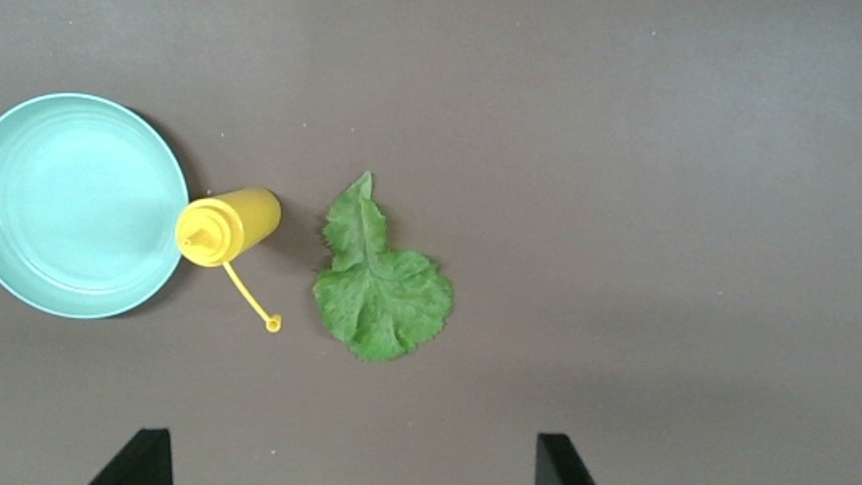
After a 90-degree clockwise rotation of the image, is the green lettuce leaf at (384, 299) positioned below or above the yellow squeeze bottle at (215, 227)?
below
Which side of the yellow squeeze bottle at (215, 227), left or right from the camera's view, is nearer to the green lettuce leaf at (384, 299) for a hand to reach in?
right
